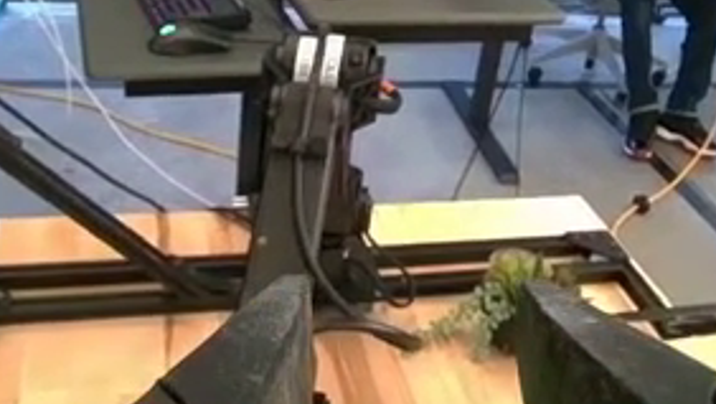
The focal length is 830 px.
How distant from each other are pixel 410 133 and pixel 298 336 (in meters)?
2.90

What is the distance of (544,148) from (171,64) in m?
2.03

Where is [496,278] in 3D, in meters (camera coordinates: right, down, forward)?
(0.143, 0.078, 0.857)

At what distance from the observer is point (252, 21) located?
1351mm

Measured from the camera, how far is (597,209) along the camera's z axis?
8.905 ft

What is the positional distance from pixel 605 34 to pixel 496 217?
8.777 feet

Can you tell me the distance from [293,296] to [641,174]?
9.921 ft

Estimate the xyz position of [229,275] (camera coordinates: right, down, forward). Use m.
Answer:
(-0.141, 0.080, 0.911)

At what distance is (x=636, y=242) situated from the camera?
8.493 feet

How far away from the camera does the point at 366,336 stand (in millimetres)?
871

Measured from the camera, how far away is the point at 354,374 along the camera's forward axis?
0.82 m

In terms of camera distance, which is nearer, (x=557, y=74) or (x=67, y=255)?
(x=67, y=255)

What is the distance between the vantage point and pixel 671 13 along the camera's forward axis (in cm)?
330.5

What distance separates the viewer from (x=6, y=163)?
735 millimetres

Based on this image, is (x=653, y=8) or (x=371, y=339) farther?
(x=653, y=8)

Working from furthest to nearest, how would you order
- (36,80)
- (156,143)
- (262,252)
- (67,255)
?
(36,80) → (156,143) → (67,255) → (262,252)

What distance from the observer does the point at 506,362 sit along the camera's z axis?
861 millimetres

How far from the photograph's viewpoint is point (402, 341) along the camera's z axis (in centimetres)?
85.7

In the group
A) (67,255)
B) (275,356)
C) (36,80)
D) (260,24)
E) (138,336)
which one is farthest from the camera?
(36,80)

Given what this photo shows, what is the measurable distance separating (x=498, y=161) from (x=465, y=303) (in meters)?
2.01

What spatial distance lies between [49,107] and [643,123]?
2.13 metres

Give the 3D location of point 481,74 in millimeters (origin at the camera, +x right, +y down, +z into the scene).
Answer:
(443, -458, 2956)

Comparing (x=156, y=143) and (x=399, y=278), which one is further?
(x=156, y=143)
